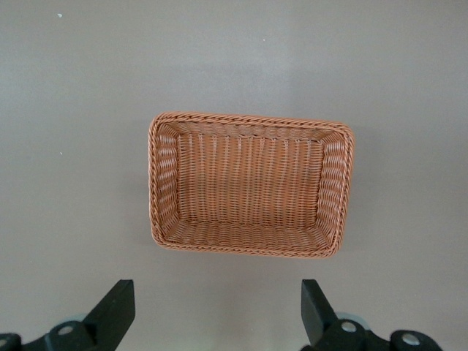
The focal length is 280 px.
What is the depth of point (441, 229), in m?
0.556
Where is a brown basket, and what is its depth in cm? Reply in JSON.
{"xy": [243, 184], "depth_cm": 54.2}
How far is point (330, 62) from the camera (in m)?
0.501
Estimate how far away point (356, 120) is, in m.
0.519
